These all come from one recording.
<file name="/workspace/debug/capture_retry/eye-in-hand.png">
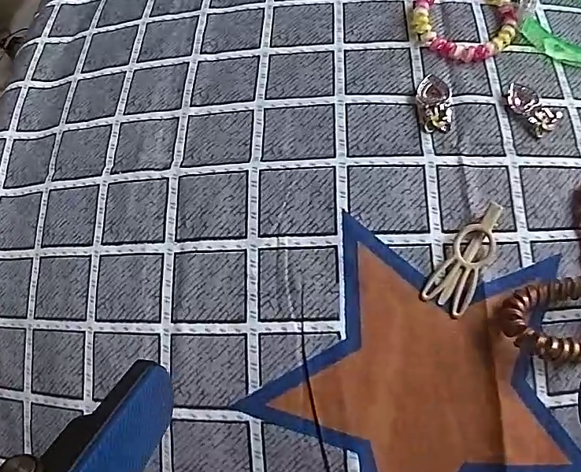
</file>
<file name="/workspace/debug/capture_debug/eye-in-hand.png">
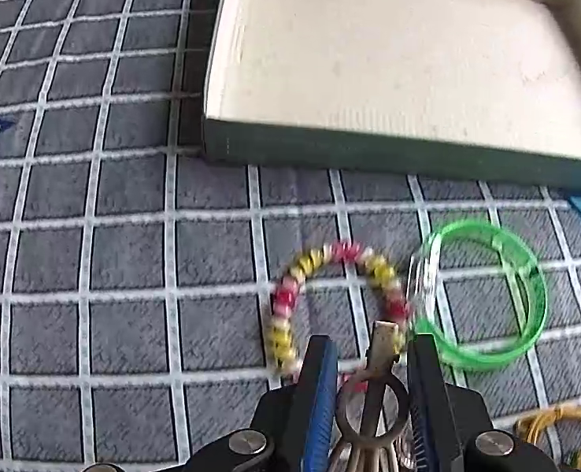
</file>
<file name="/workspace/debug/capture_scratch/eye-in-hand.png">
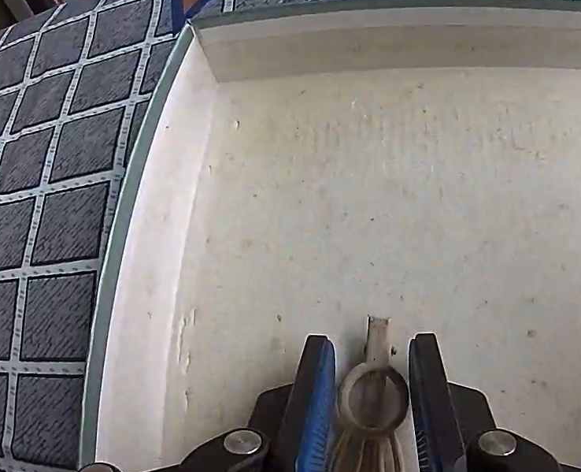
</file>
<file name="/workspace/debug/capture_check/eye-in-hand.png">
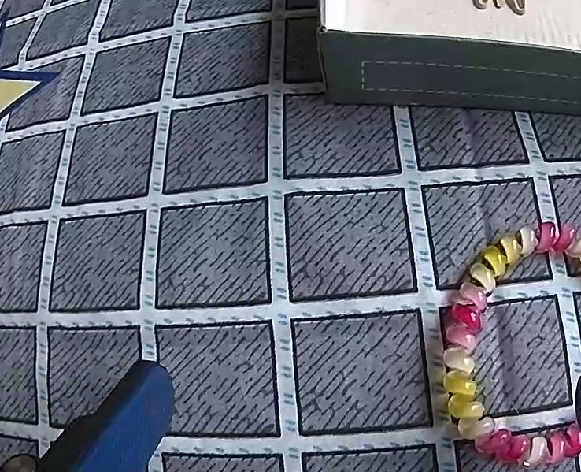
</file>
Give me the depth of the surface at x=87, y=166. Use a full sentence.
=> From the look of it, the surface at x=87, y=166 is 6.7 inches from the camera.
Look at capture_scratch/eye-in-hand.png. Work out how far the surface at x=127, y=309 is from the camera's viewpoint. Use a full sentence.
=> The distance from the camera to the surface at x=127, y=309 comes out to 5.3 inches.
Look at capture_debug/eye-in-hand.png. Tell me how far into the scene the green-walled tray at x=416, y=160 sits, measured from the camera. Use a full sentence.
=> From the lens, the green-walled tray at x=416, y=160 is about 9.5 inches away.
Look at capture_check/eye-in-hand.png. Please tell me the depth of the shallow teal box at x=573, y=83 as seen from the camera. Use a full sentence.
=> Along the camera's viewing axis, the shallow teal box at x=573, y=83 is 5.1 inches out.
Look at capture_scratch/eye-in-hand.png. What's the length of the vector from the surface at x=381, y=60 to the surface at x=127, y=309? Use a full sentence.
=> The real-world distance between the surface at x=381, y=60 and the surface at x=127, y=309 is approximately 5.0 inches.
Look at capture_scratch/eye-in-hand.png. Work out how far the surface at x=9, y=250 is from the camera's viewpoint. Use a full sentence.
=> From the lens, the surface at x=9, y=250 is about 7.5 inches away.
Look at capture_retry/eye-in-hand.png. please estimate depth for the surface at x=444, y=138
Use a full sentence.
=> From the look of it, the surface at x=444, y=138 is 9.1 inches from the camera.
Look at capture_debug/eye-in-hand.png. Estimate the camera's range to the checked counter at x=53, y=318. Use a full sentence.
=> The estimated depth of the checked counter at x=53, y=318 from the camera is 8.2 inches.
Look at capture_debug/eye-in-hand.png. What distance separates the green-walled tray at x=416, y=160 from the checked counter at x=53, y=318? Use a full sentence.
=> The green-walled tray at x=416, y=160 and the checked counter at x=53, y=318 are 7.7 inches apart.
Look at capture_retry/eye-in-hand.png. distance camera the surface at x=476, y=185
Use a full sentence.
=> Measured from the camera, the surface at x=476, y=185 is 8.6 inches away.
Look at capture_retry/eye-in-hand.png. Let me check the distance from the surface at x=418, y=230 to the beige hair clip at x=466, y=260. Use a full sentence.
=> As the crow flies, the surface at x=418, y=230 to the beige hair clip at x=466, y=260 is 1.0 inches.
